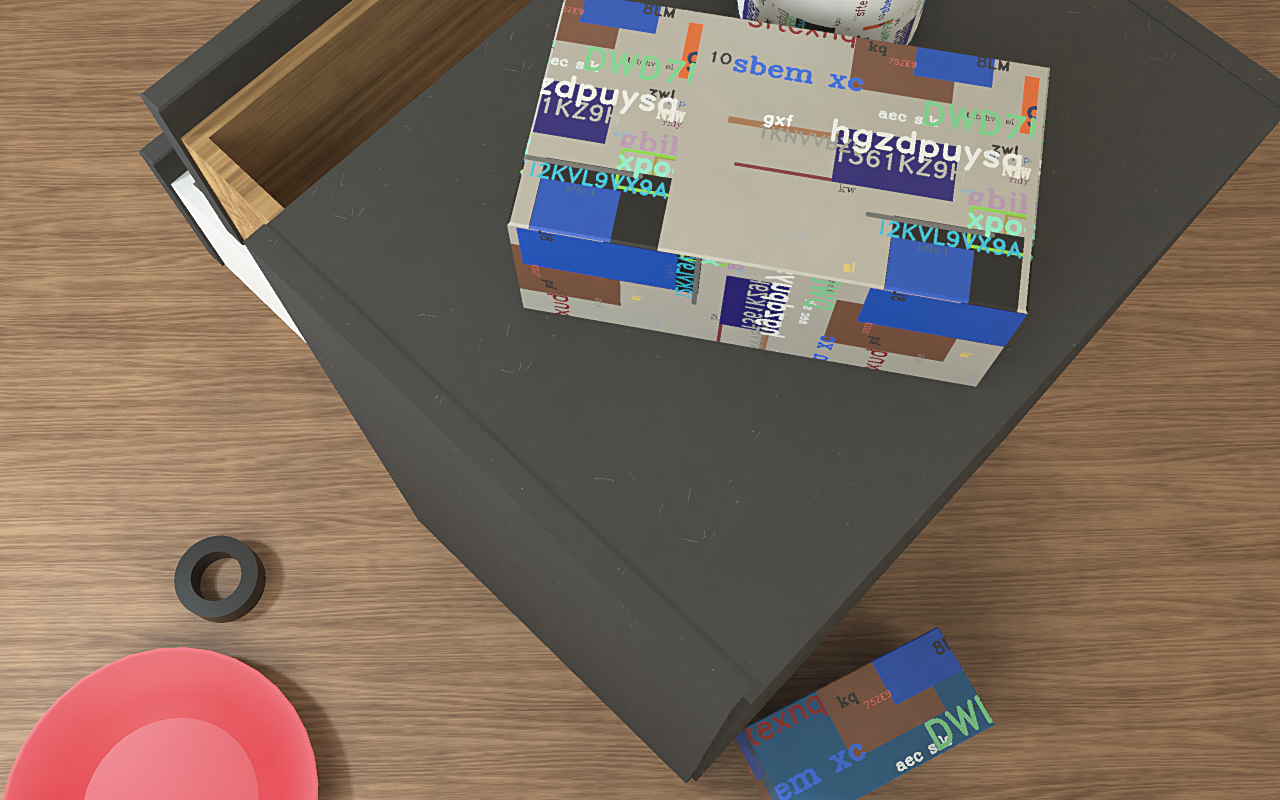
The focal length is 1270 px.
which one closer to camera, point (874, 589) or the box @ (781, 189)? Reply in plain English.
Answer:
the box @ (781, 189)
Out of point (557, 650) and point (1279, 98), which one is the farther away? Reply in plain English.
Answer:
Point (557, 650).
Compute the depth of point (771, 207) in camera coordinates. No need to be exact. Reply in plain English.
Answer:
It's 40 centimeters away.
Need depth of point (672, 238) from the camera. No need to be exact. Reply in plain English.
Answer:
Somewhere near 40 centimeters.
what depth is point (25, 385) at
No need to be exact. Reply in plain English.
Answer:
Estimated at 87 centimeters.
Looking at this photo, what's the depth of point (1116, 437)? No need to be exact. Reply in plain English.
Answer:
Its depth is about 86 centimeters.
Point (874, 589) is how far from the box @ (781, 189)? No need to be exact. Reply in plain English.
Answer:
Around 48 centimeters, point to point.
